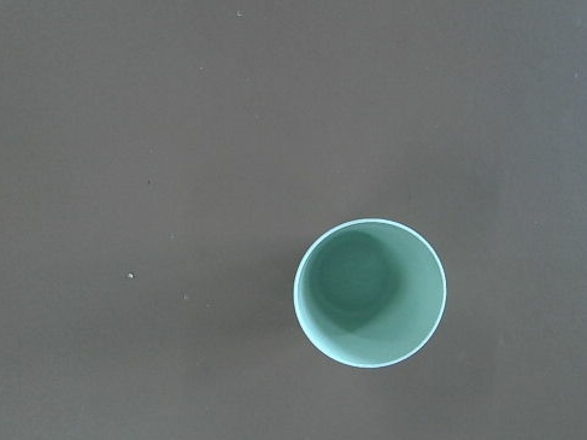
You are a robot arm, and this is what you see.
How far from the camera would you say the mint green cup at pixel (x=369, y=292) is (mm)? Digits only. 358
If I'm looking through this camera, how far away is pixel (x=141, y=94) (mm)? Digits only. 358
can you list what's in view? there's a mint green cup on a plain grey-brown surface, with a few tiny specks scattered around.
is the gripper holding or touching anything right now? no, nothing that can be seen
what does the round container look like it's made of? it looks like it's made of smooth plastic.
